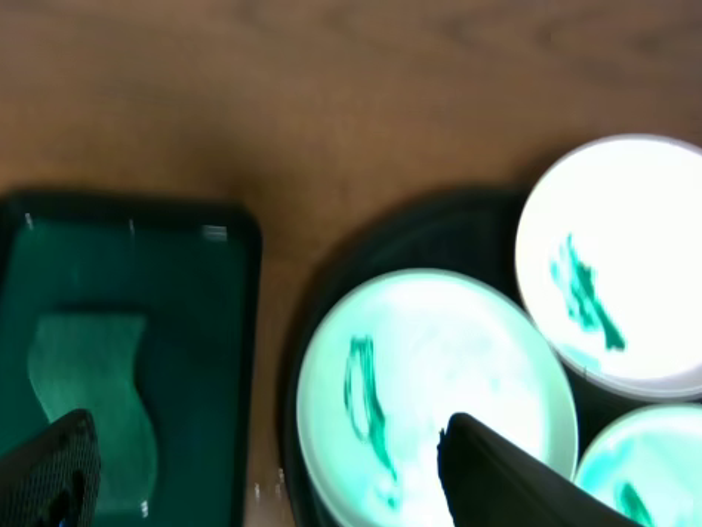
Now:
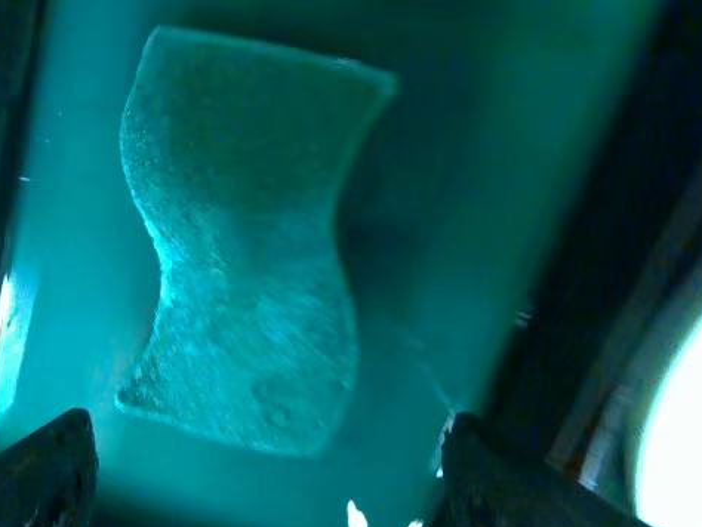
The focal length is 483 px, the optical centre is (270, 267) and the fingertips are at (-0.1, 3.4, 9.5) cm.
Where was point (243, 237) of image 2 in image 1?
[88, 393]
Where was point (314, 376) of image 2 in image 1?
[133, 457]
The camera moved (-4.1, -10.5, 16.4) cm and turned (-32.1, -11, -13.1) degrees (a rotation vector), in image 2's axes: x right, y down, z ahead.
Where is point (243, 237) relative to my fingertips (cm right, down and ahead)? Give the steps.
Match in image 1: (88, 393)
Lens distortion: small
With the camera's turn undone = (88, 393) rotated by (32.1, 11, 13.1) degrees = (193, 83)
Disparity in y = 83 - 237 = -154 px
Pixels from centre = 83 - 267 = -184 px
Depth = (focal length × move down - pixels from centre × move ahead) / disparity = (483 × (-10.5) - (-184) × 16.4) / (-154) = (-5071.5 - (-3017.6)) / (-154) = -2053.9 / (-154) = 13.3 cm
Right of the camera = (x - centre x) × depth / focal length = (243 - 270) × 13.3 / 483 = -0.7 cm
Down from the camera = (y - centre y) × depth / focal length = (237 - 267) × 13.3 / 483 = -0.8 cm
Offset = (right, down, depth) - fingertips = (-0.7, -0.8, 13.3) - (-0.1, 3.4, 9.5) = (-0.6, -4.2, 3.8) cm
Between the fingers? no
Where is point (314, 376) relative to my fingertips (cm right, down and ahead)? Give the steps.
Match in image 1: (133, 457)
Lens distortion: small
With the camera's turn undone = (133, 457) rotated by (32.1, 11, 13.1) degrees = (228, 153)
Disparity in y = 153 - 376 = -223 px
Pixels from centre = 153 - 267 = -114 px
Depth = (focal length × move down - pixels from centre × move ahead) / disparity = (483 × (-10.5) - (-114) × 16.4) / (-223) = (-5071.5 - (-1869.6)) / (-223) = -3201.9 / (-223) = 14.4 cm
Right of the camera = (x - centre x) × depth / focal length = (314 - 270) × 14.4 / 483 = 1.3 cm
Down from the camera = (y - centre y) × depth / focal length = (376 - 267) × 14.4 / 483 = 3.2 cm
Offset = (right, down, depth) - fingertips = (1.3, 3.2, 14.4) - (-0.1, 3.4, 9.5) = (1.4, -0.2, 4.9) cm
Between the fingers? no
